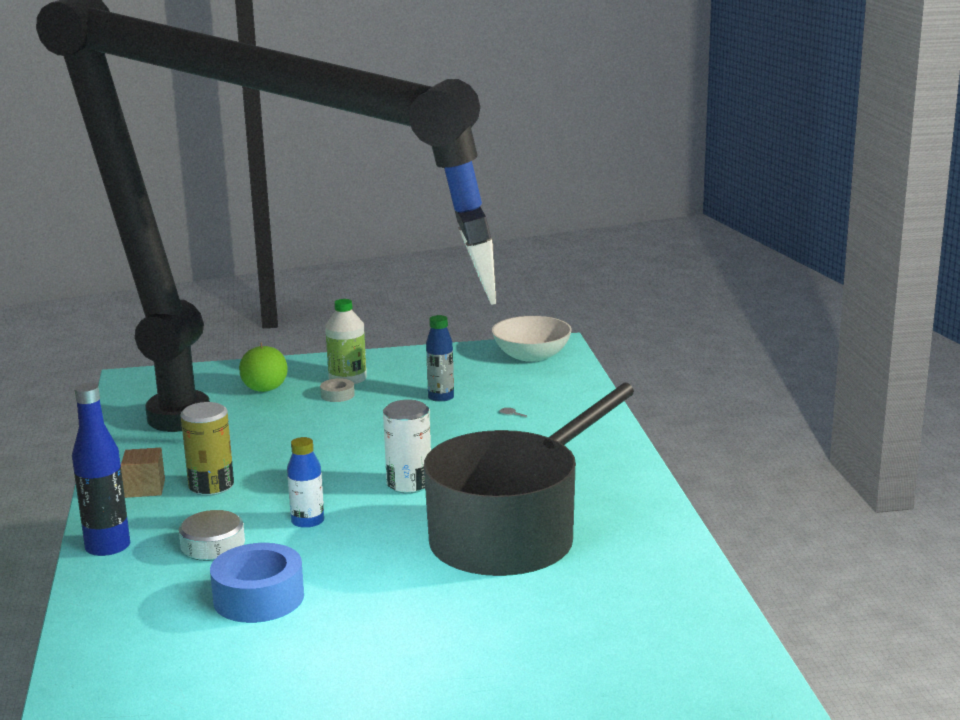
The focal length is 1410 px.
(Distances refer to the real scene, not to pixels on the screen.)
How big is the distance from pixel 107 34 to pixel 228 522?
2.399 ft

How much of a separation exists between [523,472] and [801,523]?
156.2 centimetres

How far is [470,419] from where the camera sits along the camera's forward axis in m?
2.266

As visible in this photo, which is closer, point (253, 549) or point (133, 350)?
point (253, 549)

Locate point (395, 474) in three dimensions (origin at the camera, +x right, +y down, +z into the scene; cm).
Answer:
(-12.1, 16.4, 202.0)

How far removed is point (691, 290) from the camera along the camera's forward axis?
4.910m

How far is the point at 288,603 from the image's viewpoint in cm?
173.2

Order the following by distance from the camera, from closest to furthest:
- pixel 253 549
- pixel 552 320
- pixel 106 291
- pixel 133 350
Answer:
1. pixel 253 549
2. pixel 552 320
3. pixel 133 350
4. pixel 106 291

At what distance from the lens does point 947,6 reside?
2945 mm

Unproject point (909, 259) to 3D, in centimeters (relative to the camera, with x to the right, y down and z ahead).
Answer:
(95.5, -22.4, 314.5)

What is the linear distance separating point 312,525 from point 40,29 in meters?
0.824

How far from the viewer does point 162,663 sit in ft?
5.391

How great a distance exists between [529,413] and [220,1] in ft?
9.868

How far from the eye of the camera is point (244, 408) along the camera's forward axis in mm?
2326

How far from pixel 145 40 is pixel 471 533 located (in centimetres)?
85.5

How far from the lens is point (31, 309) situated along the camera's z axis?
4.869 metres

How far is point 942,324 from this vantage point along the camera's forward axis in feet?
14.600

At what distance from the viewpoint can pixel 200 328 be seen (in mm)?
2250

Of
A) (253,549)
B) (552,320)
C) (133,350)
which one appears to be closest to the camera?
(253,549)

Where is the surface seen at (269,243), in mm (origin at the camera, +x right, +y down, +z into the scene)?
(-676, -374, 4538)

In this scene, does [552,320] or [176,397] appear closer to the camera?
[176,397]

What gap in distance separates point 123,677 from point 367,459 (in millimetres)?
609
